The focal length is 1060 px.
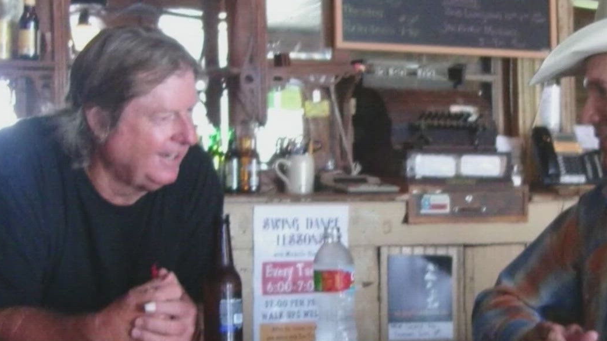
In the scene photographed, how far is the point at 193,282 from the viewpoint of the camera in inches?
88.0

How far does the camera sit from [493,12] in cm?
468

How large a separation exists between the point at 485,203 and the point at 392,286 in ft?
1.72

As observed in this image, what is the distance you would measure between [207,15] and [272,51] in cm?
31

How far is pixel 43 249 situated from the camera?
6.93 feet

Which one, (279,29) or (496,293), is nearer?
(496,293)

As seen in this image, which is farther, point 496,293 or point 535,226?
point 535,226

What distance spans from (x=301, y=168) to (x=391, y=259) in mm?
516

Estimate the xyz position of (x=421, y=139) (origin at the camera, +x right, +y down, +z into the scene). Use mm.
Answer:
(487, -127, 4366)

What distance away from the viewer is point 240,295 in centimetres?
203

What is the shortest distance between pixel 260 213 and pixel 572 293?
7.59ft

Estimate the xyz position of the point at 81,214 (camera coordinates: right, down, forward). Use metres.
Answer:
(-0.44, 0.09, 2.18)

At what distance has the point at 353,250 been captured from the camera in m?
4.24

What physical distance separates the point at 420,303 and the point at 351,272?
7.80 ft

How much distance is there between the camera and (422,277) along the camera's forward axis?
4312 millimetres

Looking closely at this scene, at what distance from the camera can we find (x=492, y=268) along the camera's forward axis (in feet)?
14.4

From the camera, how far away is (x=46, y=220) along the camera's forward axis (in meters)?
2.12

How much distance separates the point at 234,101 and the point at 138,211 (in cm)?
221

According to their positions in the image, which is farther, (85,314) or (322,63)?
(322,63)

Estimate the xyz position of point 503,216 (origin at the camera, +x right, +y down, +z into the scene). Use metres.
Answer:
(0.83, 0.19, 4.38)

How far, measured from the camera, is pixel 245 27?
14.3 feet
